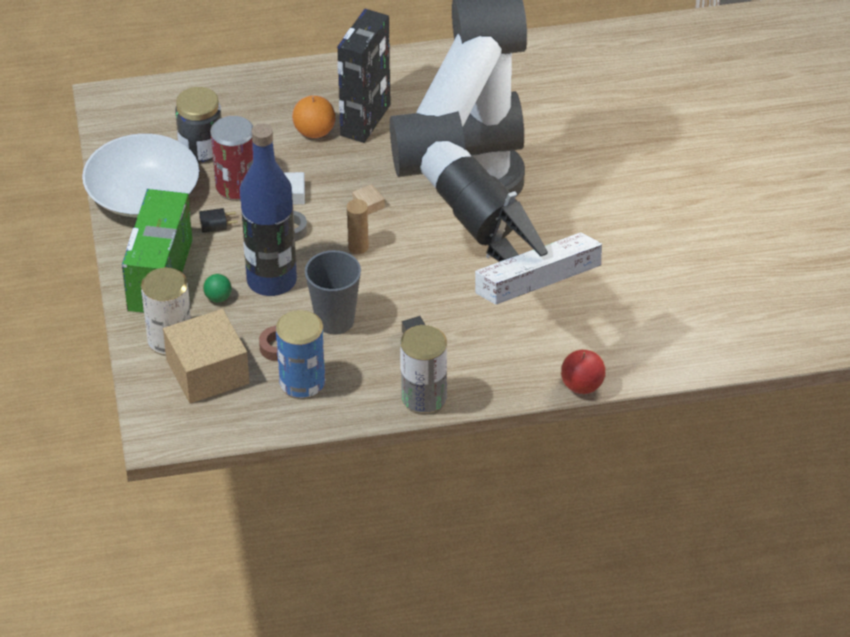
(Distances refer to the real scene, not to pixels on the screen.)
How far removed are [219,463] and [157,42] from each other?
71.21 inches

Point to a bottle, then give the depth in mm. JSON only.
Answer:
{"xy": [267, 220], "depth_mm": 3943}

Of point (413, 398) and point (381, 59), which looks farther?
point (381, 59)

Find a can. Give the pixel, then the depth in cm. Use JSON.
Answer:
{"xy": [231, 154], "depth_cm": 412.5}

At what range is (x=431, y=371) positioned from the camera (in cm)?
383.0

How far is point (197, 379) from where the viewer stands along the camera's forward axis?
3.883 metres

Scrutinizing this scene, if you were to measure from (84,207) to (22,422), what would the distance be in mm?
543

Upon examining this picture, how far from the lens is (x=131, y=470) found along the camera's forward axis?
3832mm

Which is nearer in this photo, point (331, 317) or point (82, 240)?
point (331, 317)

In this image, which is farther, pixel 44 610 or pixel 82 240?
pixel 82 240

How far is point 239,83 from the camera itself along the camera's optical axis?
14.383 feet

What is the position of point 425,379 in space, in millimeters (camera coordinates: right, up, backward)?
(1, -87, -3841)

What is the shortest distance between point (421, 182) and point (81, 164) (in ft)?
3.961

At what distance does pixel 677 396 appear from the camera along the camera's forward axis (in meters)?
3.931

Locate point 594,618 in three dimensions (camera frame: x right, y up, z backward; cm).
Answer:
(27.9, -49.4, -448.5)

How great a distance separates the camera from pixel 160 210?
4041 millimetres

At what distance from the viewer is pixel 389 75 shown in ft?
14.093

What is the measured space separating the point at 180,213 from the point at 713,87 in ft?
3.009

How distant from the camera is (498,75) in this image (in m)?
4.025
